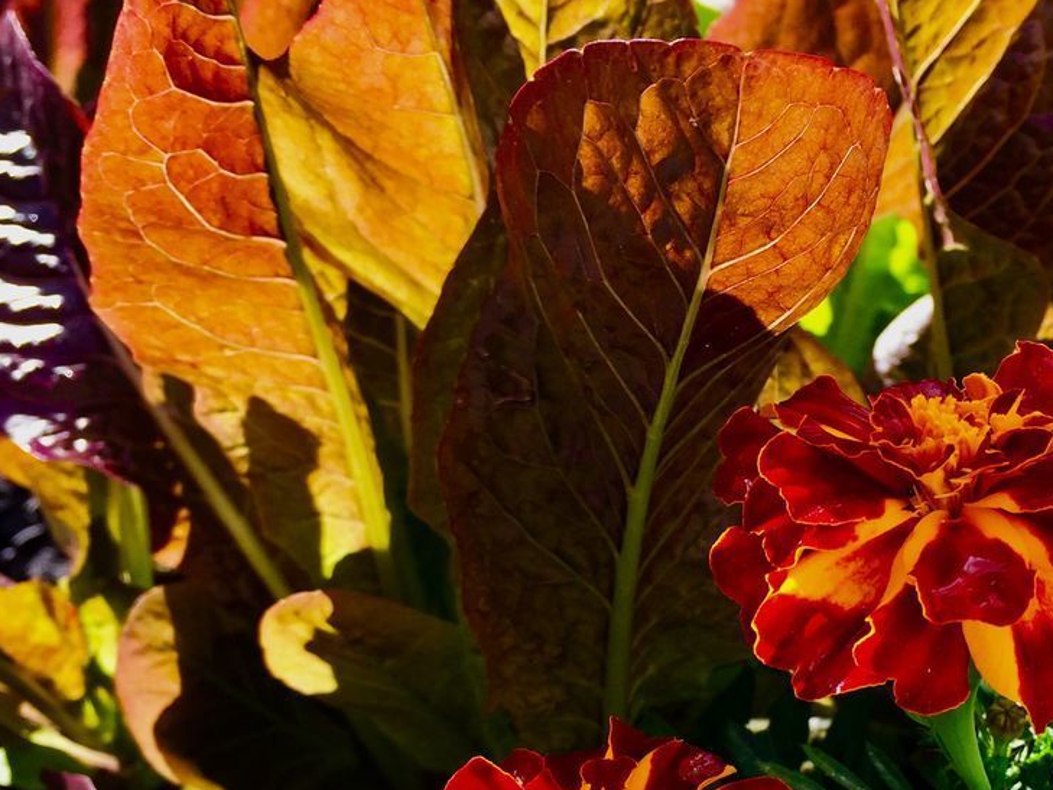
Whats the length of the orange lettuce leaf @ column 640, row 356
approx. 3.8 inches
what depth is the marigold flower @ column 955, row 537 at
approx. 10.7 inches
Give the 3D distance separating the orange lettuce leaf @ column 640, row 356 and the marigold flower @ column 955, row 537.
approx. 3.2 inches
Estimate how far from the lens the orange lettuce leaf @ column 640, row 356 is.
approx. 13.4 inches
